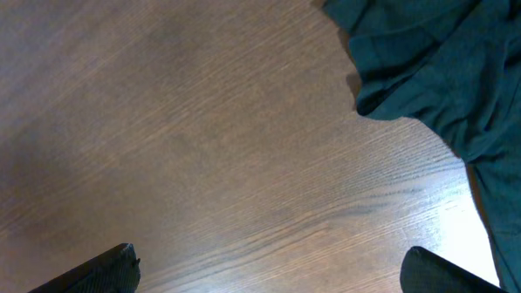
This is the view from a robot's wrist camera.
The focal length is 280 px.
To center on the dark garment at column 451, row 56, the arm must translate right.
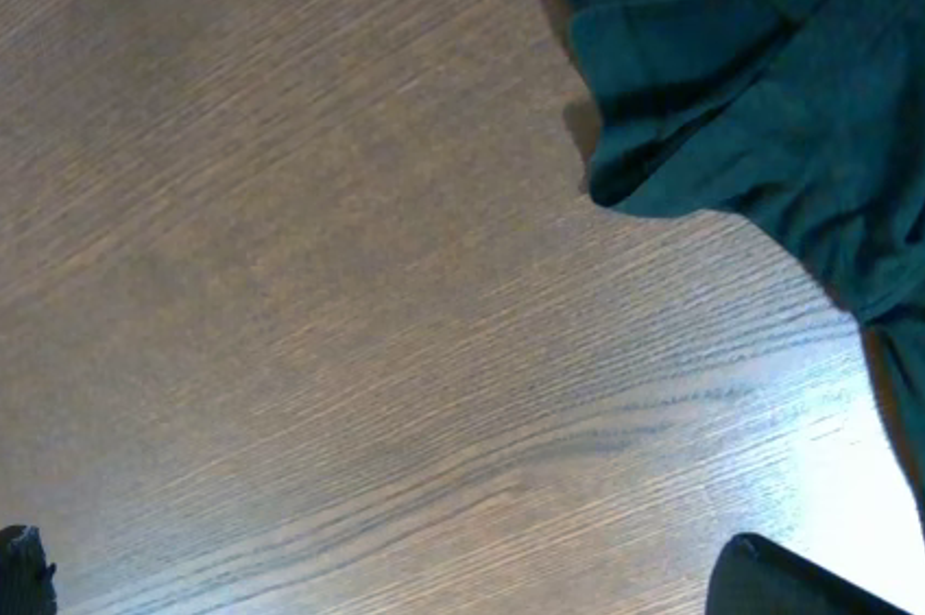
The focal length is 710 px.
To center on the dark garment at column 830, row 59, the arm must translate right.
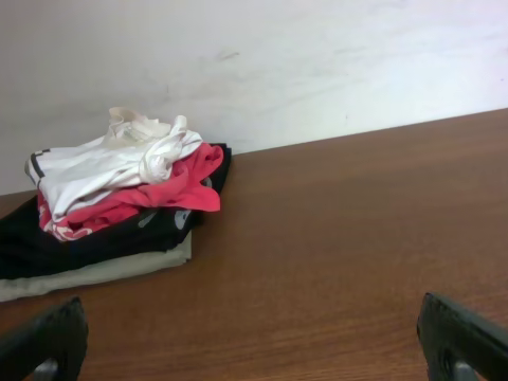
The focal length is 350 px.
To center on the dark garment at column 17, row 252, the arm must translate left.
